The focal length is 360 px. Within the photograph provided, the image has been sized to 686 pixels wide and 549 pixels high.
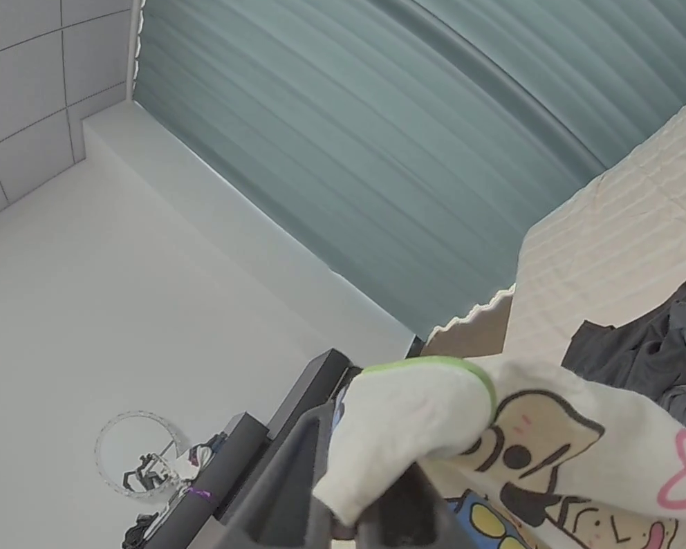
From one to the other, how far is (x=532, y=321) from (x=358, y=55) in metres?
1.275

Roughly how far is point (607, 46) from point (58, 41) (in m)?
2.679

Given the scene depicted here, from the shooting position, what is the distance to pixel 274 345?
8.102 ft

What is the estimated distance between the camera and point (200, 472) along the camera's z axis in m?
1.643

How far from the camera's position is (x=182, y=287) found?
2.333 m

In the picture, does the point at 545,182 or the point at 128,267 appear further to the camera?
the point at 128,267

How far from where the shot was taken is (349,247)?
227.1cm

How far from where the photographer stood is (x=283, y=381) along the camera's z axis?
7.851 ft

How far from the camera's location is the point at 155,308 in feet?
7.205

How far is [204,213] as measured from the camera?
2.228m

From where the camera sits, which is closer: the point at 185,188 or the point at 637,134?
the point at 637,134

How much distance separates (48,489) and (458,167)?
2764 millimetres

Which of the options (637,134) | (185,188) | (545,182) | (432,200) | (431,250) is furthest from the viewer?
(185,188)

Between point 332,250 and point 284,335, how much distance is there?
26.57 inches

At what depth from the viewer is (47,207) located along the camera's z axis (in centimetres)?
207.2

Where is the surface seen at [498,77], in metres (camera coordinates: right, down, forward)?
(0.620, -0.750, 1.197)

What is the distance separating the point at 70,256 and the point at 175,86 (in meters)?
1.358

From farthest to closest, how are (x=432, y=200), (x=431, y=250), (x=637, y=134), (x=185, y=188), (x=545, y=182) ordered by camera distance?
(x=185, y=188)
(x=431, y=250)
(x=432, y=200)
(x=545, y=182)
(x=637, y=134)

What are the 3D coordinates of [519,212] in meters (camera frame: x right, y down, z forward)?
(0.830, -0.271, 1.560)

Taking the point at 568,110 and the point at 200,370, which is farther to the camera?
the point at 200,370

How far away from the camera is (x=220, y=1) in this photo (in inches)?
57.89

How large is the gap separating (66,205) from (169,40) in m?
1.396

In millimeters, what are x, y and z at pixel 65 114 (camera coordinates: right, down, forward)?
(-1892, -1023, 1866)
